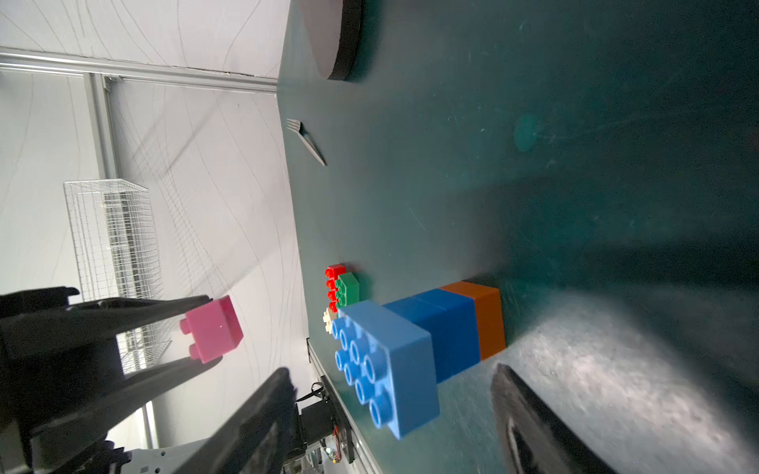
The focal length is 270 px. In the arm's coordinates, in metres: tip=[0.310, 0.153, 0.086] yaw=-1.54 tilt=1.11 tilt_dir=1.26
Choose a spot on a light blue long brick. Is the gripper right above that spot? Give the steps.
Light blue long brick: at (386, 365)
Spot straight below the gripper: (385, 385)
Gap right in the image: about 0.000 m
Gap up in the image: about 0.007 m
Image right, in the arm's axes = (cos(yaw), sin(yaw)) = (cos(-1.54), sin(-1.54)) = (0.031, -1.000)
Image up, in the arm's axes = (-sin(yaw), cos(yaw)) = (1.000, 0.031)
Move = gap right * image right + gap up * image up = 0.000 * (0.031, -1.000) + 0.007 * (1.000, 0.031) = (0.007, 0.000) m
New position = tip + move = (0.310, 0.153) + (0.007, 0.000) = (0.317, 0.153) m
Distance to move = sqrt(0.007^2 + 0.000^2) = 0.007 m
Lined up (within 0.02 m)? 0.007 < 0.02, so yes
